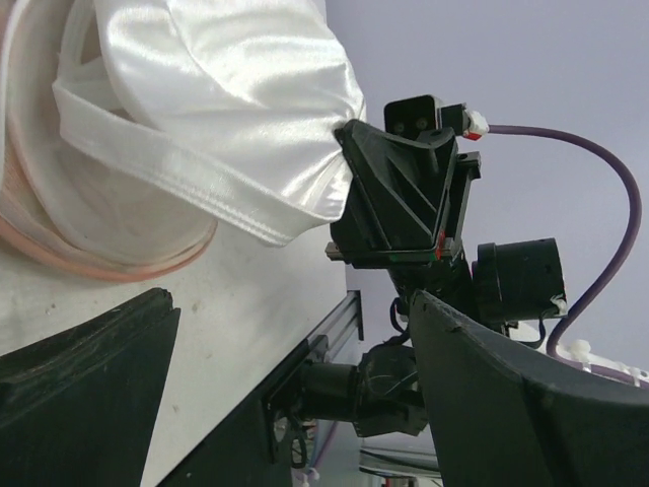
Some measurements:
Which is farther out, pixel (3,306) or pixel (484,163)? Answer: pixel (484,163)
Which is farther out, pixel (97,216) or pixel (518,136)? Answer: pixel (518,136)
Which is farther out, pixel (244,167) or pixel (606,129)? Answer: pixel (606,129)
